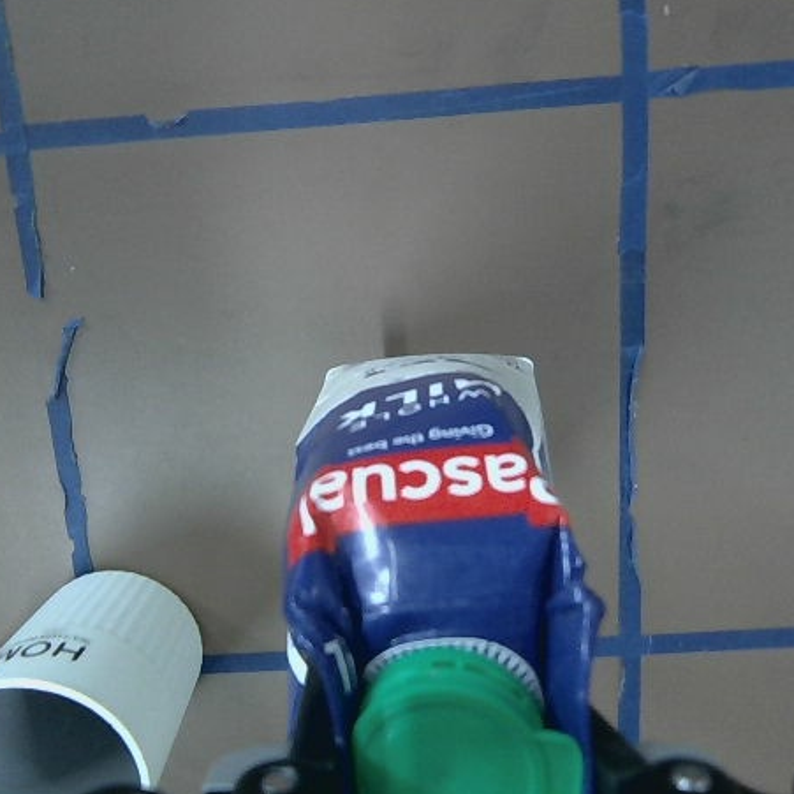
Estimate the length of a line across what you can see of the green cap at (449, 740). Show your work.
Actual size ≈ 3.5 cm
Edges: (352, 740), (573, 740)
Apparent size = 573 − 352 = 221 px
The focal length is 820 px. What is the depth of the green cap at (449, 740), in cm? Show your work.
Depth = focal length × actual size ÷ apparent size = 820 × 3.5 ÷ 221 = 13.0 cm
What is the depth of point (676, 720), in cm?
37.4
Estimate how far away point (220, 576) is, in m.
0.36
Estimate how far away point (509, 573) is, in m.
0.14
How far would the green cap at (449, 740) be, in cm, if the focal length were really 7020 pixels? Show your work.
Depth = focal length × actual size ÷ apparent size = 7020 × 3.5 ÷ 221 = 111.2 cm
